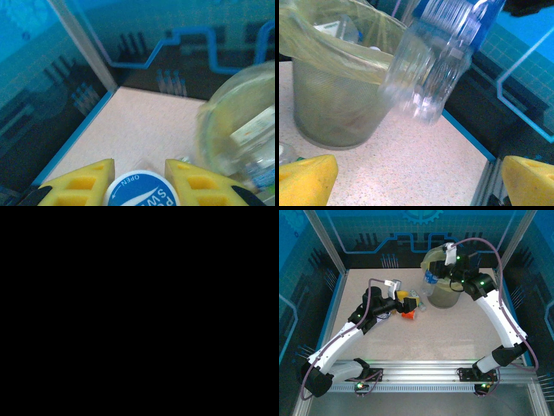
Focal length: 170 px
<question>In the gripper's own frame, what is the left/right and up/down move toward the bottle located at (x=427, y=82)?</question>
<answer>0.6 centimetres to the right, 3.0 centimetres up</answer>
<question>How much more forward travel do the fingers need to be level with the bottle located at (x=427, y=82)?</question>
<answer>5.1 centimetres</answer>
